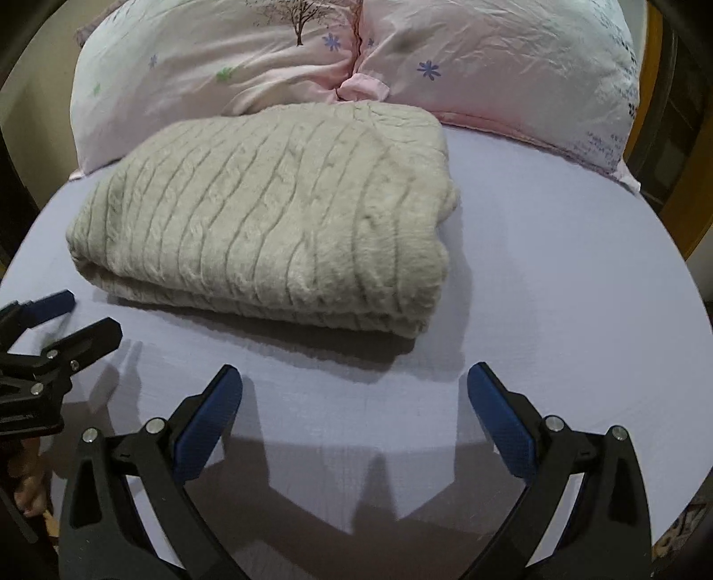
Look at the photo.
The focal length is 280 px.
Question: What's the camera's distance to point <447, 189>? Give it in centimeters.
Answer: I'd estimate 9.2 centimeters.

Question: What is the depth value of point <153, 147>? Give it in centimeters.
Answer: Around 11.9 centimeters.

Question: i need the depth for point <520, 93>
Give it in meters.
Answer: I'd say 0.165 meters.

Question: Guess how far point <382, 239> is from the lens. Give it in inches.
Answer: It's roughly 3.1 inches from the lens.

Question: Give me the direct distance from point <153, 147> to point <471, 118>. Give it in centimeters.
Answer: They're about 26.8 centimeters apart.

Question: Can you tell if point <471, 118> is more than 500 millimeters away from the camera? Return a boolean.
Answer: False

